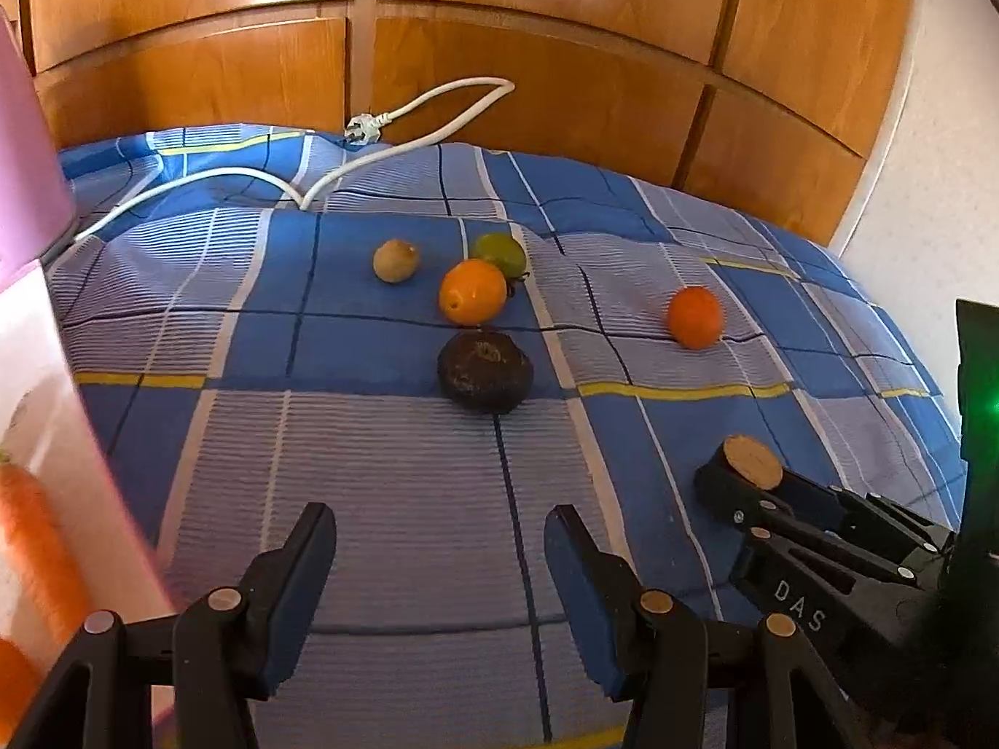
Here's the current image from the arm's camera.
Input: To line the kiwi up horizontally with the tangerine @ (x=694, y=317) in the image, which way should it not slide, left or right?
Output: left
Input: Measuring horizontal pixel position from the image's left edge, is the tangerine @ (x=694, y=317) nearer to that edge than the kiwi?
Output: no
